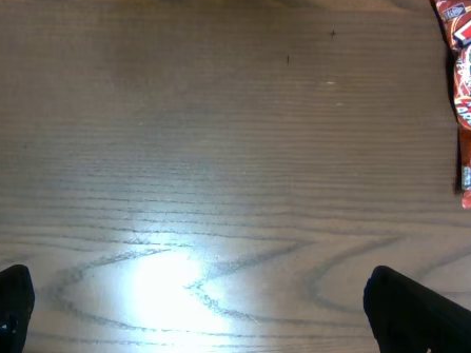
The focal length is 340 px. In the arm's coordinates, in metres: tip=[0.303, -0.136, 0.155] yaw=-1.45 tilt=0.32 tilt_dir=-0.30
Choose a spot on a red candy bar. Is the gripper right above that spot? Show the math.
Red candy bar: pixel (470, 5)
Where the gripper would land: (167, 171)
Error right in the image ≈ 0.215 m
Error up in the image ≈ 0.123 m
Image right, in the arm's axes = (cos(yaw), sin(yaw)) = (cos(-1.45), sin(-1.45)) = (0.121, -0.993)
Image up, in the arm's axes = (-sin(yaw), cos(yaw)) = (0.993, 0.121)
Move = error right · image right + error up · image up = 0.215 · (0.121, -0.993) + 0.123 · (0.993, 0.121) = (0.148, -0.199) m
New position = tip + move = (0.303, -0.136) + (0.148, -0.199) = (0.451, -0.335) m
Length of the move = √(0.148² + (-0.199)²) = 0.248 m
Lined up (within 0.02 m)? 0.248 ≥ 0.02, so no
